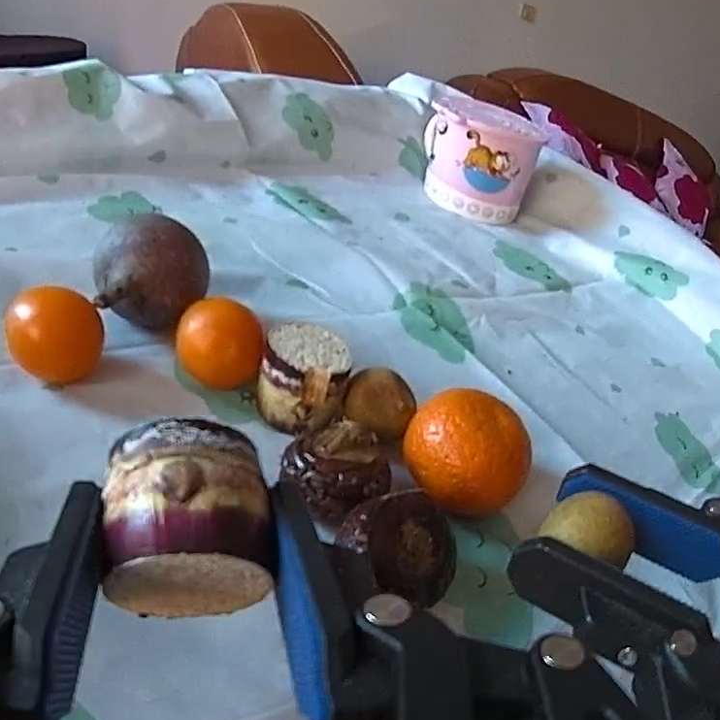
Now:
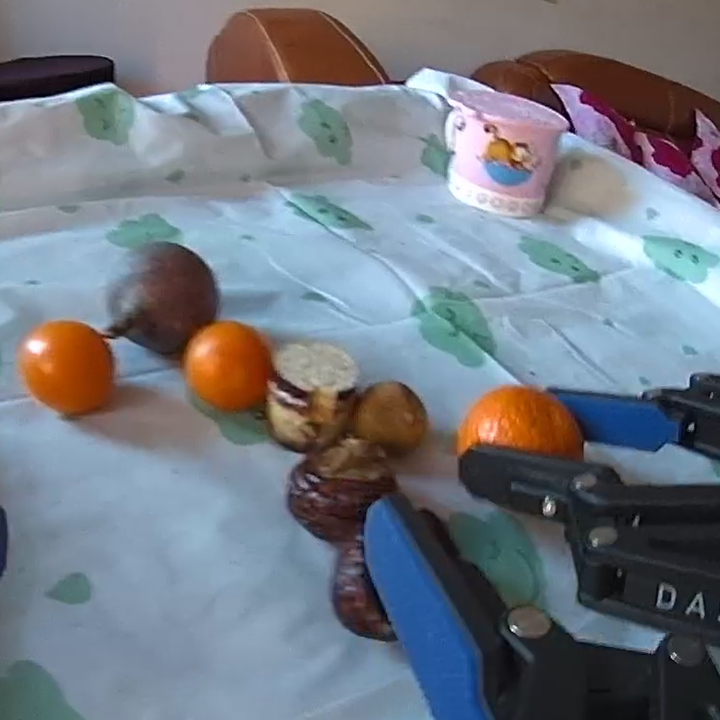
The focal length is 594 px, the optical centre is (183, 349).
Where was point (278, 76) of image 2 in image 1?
[254, 69]
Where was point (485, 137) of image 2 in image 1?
[467, 143]
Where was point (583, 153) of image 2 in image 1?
[559, 167]
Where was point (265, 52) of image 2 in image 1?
[240, 47]
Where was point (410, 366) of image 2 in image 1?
[392, 357]
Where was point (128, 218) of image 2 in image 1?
[108, 194]
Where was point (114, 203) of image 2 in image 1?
[94, 177]
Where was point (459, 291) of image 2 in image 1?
[438, 289]
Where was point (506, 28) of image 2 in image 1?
[480, 43]
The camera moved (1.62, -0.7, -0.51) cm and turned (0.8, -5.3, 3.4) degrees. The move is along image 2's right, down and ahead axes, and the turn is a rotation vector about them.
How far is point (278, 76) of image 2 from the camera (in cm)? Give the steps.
In image 1: (254, 69)
Lens distortion: too large to triangulate
Depth by eye ≈ 126.6 cm
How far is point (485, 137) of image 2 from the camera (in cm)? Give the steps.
In image 1: (467, 143)
Lens distortion: too large to triangulate
Depth by eye ≈ 38.5 cm
